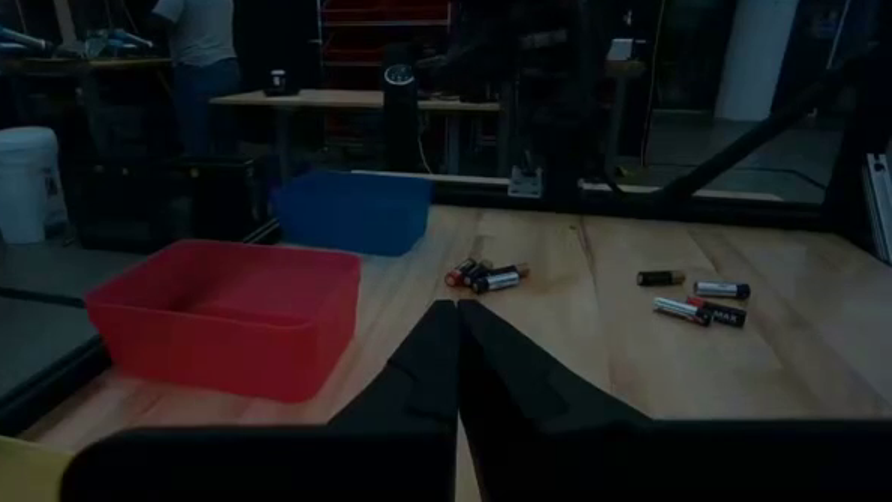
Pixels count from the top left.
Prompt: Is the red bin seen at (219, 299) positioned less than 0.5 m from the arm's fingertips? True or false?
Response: true

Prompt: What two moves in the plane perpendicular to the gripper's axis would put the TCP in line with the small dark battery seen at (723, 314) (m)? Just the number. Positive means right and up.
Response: (0.274, -0.165)

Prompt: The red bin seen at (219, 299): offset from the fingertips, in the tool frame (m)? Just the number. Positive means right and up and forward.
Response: (-0.191, -0.153, 0.304)

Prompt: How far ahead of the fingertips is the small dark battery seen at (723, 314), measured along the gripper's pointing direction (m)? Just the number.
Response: 0.299

